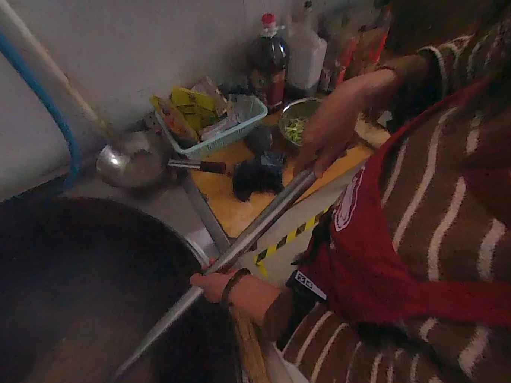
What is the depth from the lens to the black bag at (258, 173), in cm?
80.3
